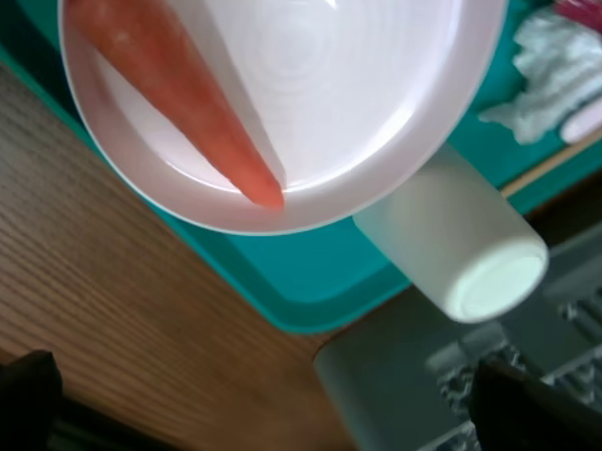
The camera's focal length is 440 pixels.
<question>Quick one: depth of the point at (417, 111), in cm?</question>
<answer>22.9 centimeters or so.</answer>
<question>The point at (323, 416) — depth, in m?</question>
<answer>Estimated at 0.426 meters.</answer>
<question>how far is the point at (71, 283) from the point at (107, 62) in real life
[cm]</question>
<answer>roughly 12.8 centimeters</answer>
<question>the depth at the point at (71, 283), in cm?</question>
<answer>That's 22.8 centimeters.</answer>
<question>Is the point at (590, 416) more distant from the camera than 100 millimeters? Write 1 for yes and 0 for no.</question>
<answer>0</answer>
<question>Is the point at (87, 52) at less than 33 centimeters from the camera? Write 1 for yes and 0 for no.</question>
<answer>1</answer>
